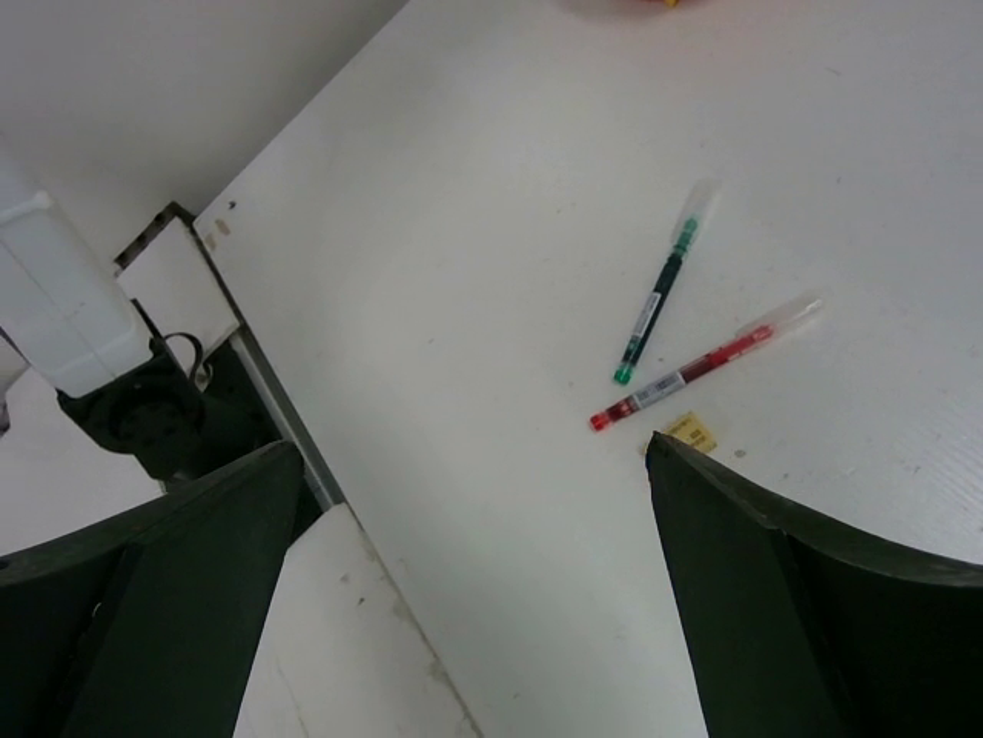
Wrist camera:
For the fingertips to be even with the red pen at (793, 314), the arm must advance 0.158m.
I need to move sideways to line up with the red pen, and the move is 0.172m to the right.
